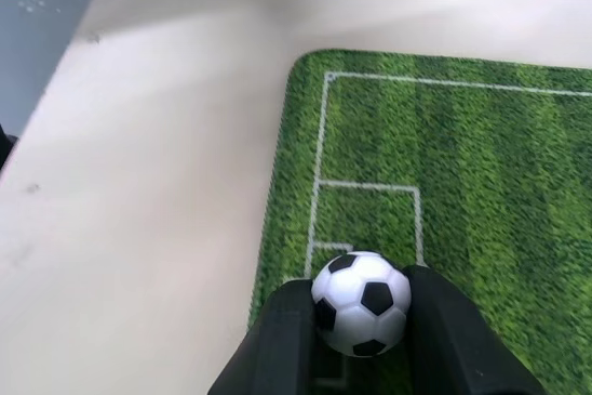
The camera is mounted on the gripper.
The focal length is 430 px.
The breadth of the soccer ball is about 1.9 cm.
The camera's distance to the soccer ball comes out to 8.5 cm.
